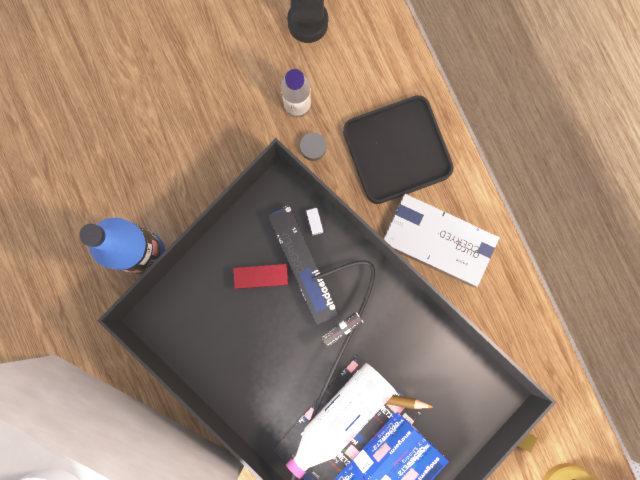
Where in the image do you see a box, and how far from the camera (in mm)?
(302,265), 1255 mm

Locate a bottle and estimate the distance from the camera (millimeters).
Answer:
[122,245], 1076 millimeters

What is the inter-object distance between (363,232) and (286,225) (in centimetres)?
13.0

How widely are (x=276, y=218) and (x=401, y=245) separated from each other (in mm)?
215

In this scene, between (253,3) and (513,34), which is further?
(513,34)

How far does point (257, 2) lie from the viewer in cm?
133.9

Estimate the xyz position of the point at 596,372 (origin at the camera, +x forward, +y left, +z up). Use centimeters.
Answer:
(205.5, -75.6, -36.2)

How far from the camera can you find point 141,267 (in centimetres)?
119.3

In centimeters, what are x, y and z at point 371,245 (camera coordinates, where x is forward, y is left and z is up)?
(129.5, -8.9, -0.9)

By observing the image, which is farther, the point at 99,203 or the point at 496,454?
the point at 99,203

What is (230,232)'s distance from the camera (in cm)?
129.7

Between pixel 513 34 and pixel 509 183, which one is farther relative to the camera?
pixel 509 183

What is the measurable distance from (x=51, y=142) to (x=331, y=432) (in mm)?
696

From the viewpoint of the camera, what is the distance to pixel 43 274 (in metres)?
1.293

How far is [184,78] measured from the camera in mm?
1326

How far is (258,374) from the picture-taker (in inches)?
50.15

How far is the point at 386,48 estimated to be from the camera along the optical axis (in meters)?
1.332

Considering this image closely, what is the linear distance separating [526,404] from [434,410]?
0.498 ft

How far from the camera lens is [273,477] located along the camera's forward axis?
3.968 feet
